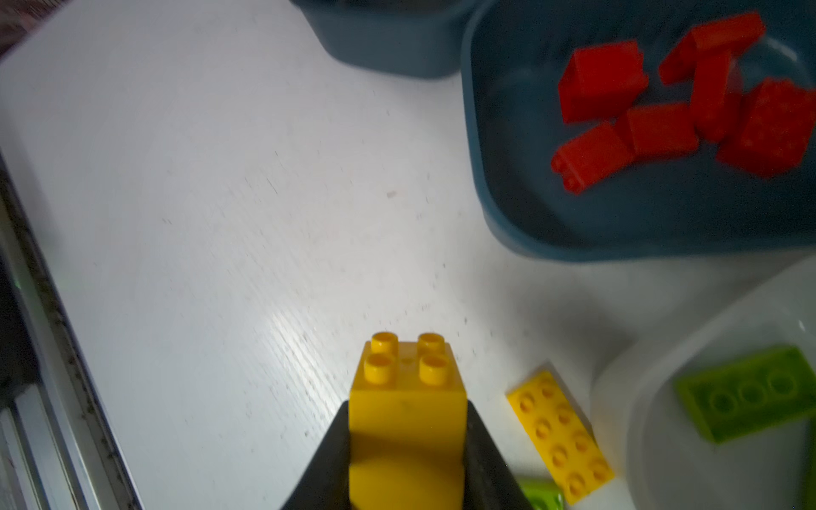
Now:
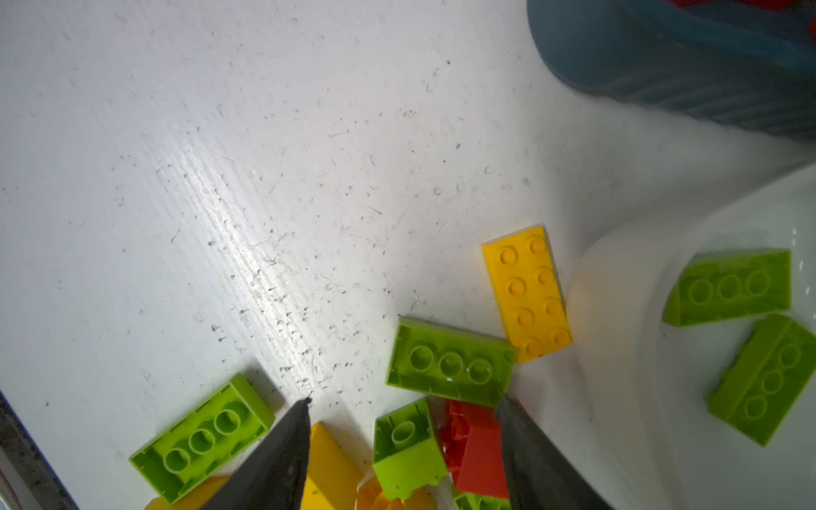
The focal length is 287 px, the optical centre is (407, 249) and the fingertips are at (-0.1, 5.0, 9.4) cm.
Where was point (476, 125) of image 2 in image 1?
[475, 302]
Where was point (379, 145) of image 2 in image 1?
[409, 334]
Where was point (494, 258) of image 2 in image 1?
[517, 406]
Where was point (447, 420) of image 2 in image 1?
out of view
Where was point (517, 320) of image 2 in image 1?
[553, 462]
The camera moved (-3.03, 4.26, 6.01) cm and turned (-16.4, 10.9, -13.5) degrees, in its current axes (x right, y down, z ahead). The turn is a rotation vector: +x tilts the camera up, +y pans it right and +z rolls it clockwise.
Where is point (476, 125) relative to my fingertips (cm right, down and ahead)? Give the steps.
In image 1: (475, 302)
Lens distortion: small, but non-square pixels can throw off triangulation
Depth by eye: about 15.1 cm
Right of the camera: about 3.7 cm
Down from the camera: about -6.1 cm
Offset = (right, down, depth) - fingertips = (3.7, -6.1, 15.1) - (-0.1, 5.0, 9.4) = (3.8, -11.1, 5.7) cm
Would the fingertips close on that exact spot? no
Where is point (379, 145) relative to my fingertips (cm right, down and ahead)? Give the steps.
In image 1: (409, 334)
Lens distortion: small, but non-square pixels can throw off triangulation
Depth by eye: about 14.9 cm
Right of the camera: about -1.4 cm
Down from the camera: about -5.1 cm
Offset = (right, down, depth) - fingertips = (-1.4, -5.1, 14.9) - (-0.1, 5.0, 9.4) = (-1.3, -10.1, 5.5) cm
Would the fingertips close on that exact spot? no
